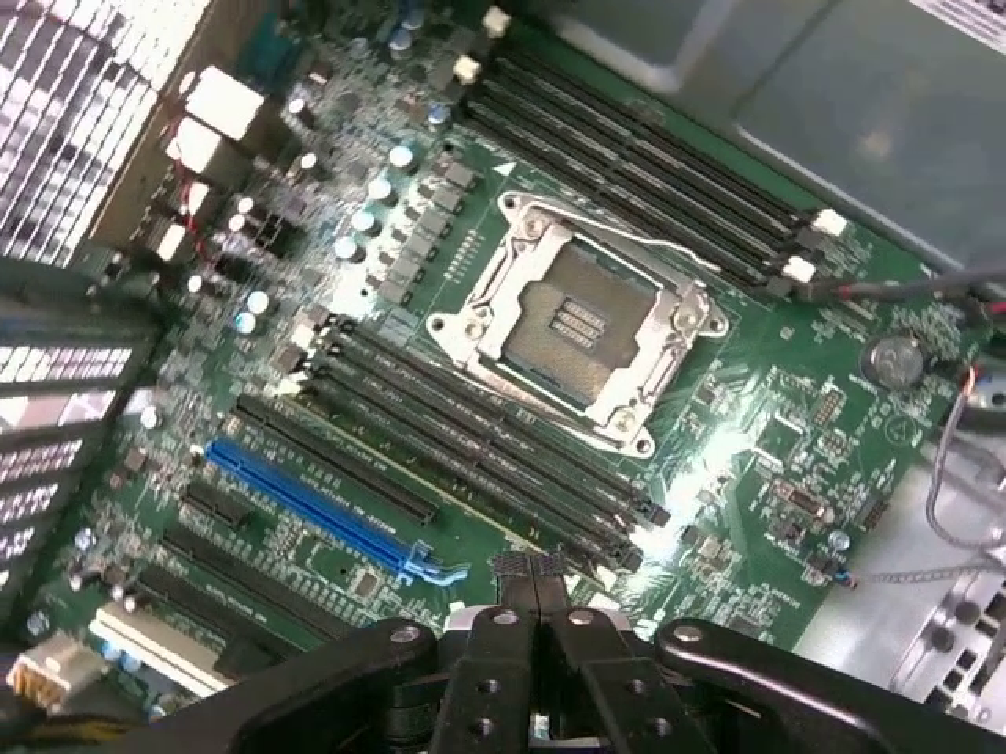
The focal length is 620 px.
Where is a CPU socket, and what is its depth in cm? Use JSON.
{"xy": [577, 322], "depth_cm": 24.5}
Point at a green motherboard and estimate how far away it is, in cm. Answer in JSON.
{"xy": [777, 459], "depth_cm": 24.7}
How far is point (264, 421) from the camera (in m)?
0.24
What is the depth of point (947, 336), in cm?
24.4
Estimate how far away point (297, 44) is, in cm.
24.4
